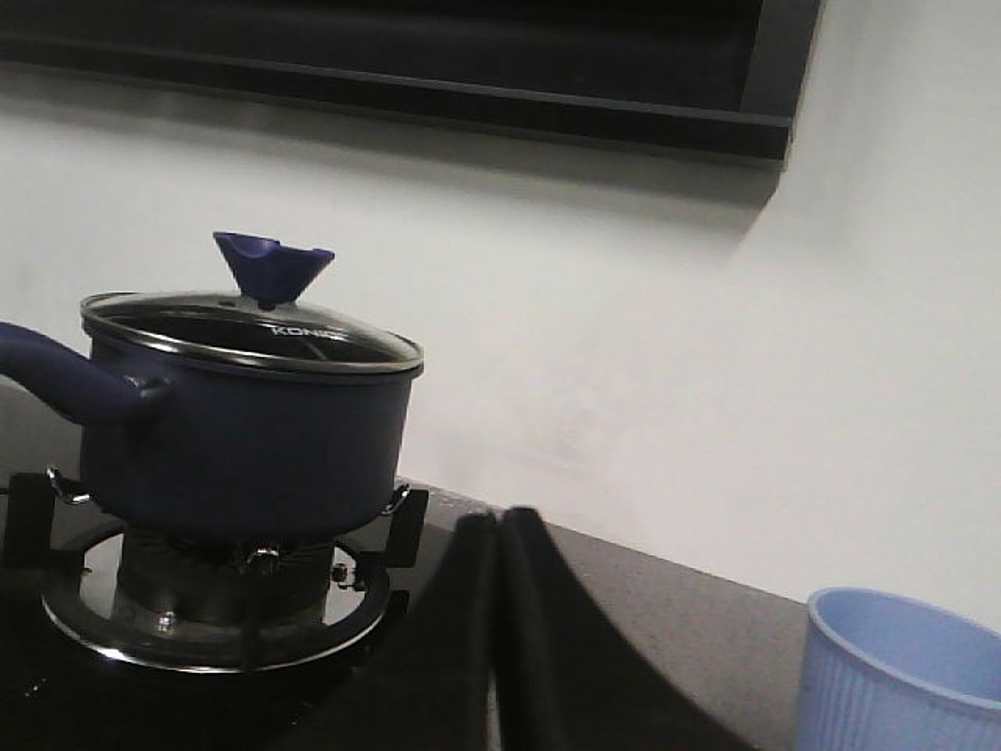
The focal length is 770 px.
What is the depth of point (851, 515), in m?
0.547
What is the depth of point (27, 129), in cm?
76.7
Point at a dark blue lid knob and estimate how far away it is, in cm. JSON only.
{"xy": [272, 273], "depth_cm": 38.2}
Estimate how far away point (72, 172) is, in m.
0.752
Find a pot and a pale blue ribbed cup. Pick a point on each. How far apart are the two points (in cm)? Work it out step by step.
Pot: at (241, 415), depth ≈ 33.4 cm
Pale blue ribbed cup: at (918, 650), depth ≈ 30.4 cm
Offset in the image plane ≈ 29.0 cm
Depth offset = 33.4 - 30.4 = 3.0 cm
Distance = sqrt(offset in the image plane^2 + depth offset^2) = sqrt(29.0^2 + 3.0^2) = 29.2 cm
